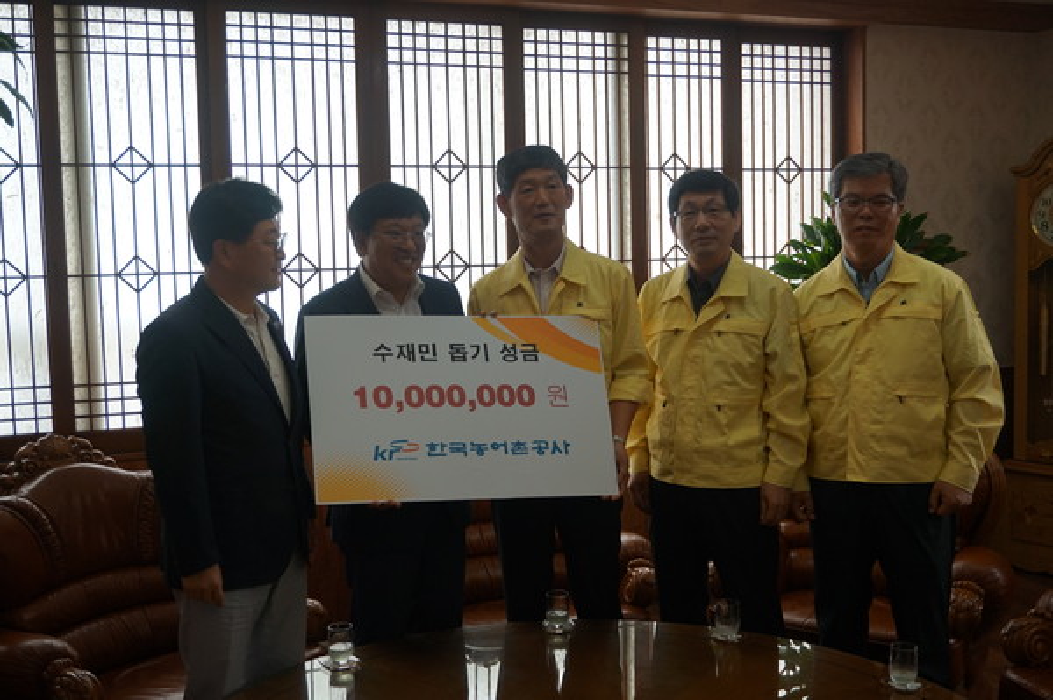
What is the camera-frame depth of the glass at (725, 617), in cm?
270.9
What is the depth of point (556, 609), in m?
2.767
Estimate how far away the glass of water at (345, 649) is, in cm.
259.5
